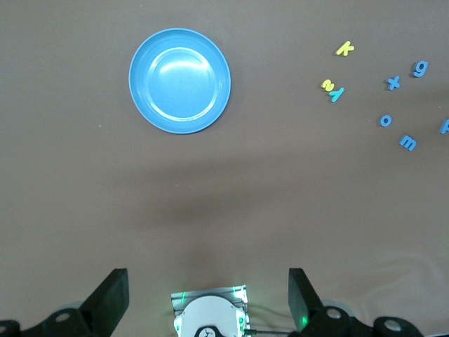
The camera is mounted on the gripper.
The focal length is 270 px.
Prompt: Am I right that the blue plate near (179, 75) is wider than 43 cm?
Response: no

